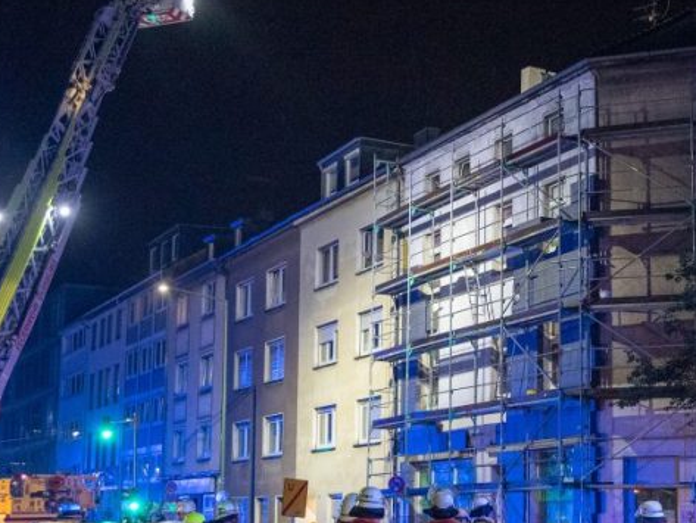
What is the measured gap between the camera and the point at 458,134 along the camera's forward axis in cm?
3624

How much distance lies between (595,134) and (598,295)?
11.9 feet

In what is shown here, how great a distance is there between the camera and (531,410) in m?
32.2

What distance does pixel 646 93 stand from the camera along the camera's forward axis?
30695 millimetres

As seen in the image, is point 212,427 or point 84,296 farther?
point 84,296

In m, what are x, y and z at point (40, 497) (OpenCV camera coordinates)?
(-6.20, 4.79, 28.14)

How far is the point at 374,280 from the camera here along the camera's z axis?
132 feet

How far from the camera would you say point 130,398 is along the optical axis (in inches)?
2477

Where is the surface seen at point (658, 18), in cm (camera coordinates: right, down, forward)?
(827, -649, 3604)

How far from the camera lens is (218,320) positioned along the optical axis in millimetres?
51884

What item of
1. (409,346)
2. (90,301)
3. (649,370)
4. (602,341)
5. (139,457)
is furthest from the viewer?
(90,301)

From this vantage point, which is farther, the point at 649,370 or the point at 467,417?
the point at 467,417

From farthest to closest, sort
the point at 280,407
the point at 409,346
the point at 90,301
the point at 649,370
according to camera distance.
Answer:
the point at 90,301 > the point at 280,407 > the point at 409,346 > the point at 649,370

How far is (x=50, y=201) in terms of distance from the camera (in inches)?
1049

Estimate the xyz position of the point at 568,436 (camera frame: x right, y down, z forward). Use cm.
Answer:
(495, 393, 3013)

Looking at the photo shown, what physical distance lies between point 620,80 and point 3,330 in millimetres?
14466

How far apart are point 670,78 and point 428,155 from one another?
928cm

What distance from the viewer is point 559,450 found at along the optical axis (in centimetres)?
3062

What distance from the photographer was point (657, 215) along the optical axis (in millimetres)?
29528

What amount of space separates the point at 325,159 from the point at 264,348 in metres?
7.23

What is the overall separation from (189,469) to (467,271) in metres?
22.1

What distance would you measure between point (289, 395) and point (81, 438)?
29116 millimetres

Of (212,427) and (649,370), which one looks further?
(212,427)
